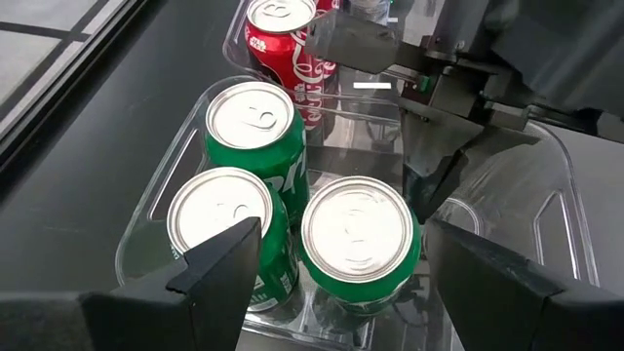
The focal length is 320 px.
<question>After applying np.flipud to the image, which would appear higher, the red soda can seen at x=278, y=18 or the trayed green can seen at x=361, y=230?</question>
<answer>the trayed green can</answer>
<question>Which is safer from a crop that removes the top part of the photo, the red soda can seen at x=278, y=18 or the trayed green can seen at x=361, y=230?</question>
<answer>the trayed green can</answer>
